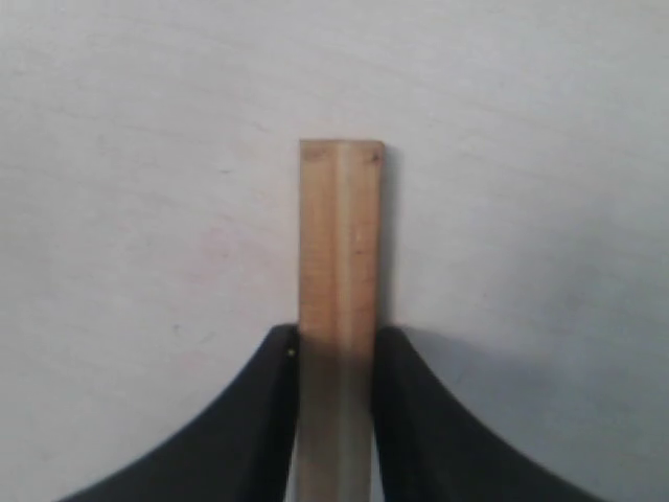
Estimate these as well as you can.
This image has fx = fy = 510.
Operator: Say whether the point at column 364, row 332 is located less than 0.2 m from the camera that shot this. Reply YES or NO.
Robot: YES
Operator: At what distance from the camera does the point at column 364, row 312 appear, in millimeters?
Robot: 108 mm
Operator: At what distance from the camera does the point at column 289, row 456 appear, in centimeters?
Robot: 8.3 cm
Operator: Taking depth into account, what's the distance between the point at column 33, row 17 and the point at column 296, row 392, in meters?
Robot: 0.090 m
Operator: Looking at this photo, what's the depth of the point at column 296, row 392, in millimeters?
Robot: 91 mm
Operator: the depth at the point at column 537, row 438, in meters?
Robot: 0.133 m
